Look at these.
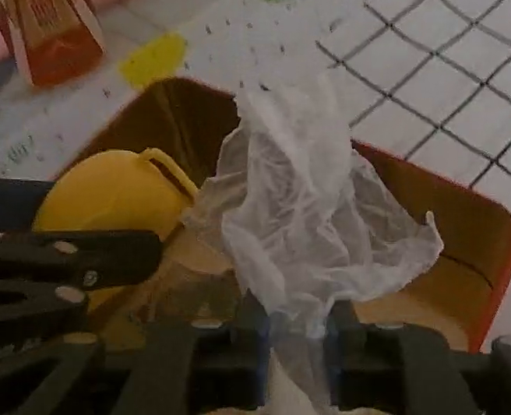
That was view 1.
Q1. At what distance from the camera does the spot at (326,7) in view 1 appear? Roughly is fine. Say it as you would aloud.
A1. thirty-nine centimetres

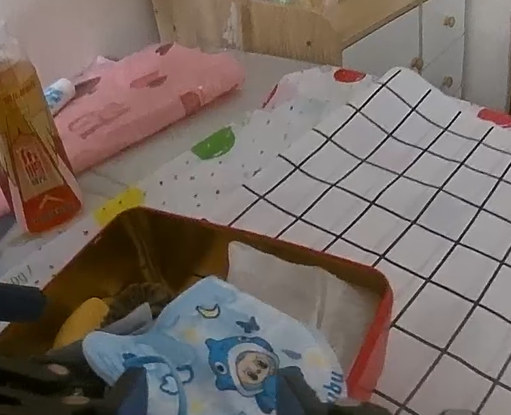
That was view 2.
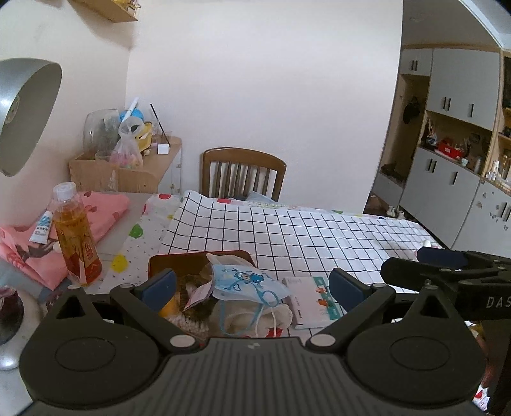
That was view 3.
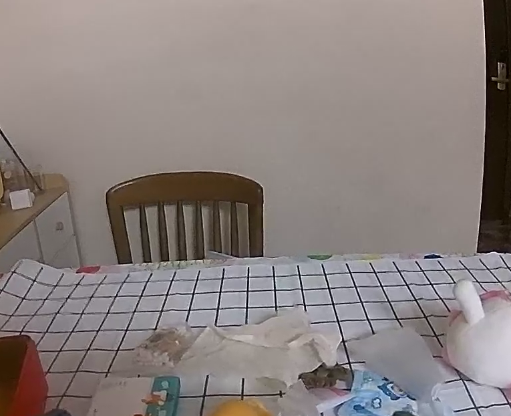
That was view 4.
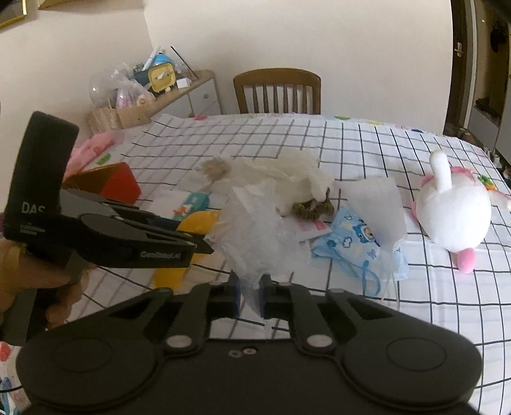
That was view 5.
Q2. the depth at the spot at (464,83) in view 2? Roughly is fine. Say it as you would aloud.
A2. one hundred fifteen centimetres

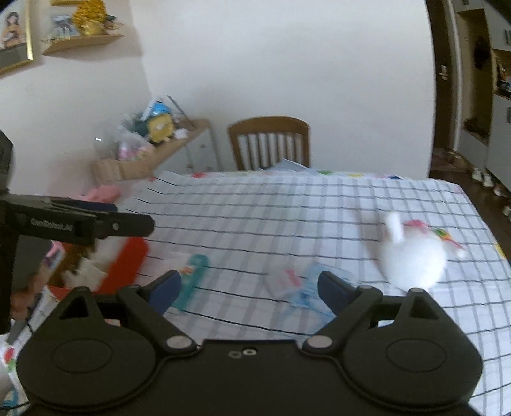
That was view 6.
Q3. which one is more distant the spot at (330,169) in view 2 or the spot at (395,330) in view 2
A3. the spot at (330,169) in view 2

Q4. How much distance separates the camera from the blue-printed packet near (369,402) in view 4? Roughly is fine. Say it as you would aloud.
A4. forty-four centimetres

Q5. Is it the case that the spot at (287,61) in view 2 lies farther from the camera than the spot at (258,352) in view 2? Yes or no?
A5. yes

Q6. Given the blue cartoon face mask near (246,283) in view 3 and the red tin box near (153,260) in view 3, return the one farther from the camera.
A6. the red tin box

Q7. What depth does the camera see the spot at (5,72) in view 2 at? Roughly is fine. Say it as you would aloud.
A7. thirty-six centimetres

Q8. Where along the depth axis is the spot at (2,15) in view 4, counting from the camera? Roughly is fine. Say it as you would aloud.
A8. one hundred twenty-seven centimetres

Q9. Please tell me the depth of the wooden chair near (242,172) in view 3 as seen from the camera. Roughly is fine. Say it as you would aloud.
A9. one hundred thirty-four centimetres

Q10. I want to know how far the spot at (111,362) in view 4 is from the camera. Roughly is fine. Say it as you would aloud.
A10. fifty-four centimetres

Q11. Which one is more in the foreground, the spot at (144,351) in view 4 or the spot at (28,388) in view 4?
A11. the spot at (28,388) in view 4

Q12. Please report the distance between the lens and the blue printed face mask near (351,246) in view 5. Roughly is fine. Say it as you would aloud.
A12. twenty-four centimetres

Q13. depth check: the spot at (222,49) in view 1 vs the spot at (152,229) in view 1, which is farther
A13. the spot at (222,49) in view 1

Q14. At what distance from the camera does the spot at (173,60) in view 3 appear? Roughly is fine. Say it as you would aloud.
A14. one hundred three centimetres

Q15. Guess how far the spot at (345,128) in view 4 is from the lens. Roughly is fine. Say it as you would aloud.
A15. one hundred forty-three centimetres

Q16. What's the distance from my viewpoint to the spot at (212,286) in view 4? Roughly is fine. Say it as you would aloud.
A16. seventy-two centimetres

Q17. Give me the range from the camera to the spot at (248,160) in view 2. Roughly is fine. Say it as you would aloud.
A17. forty-eight centimetres

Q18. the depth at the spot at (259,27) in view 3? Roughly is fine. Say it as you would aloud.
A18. one hundred centimetres

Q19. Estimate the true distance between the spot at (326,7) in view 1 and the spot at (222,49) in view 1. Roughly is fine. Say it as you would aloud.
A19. eight centimetres

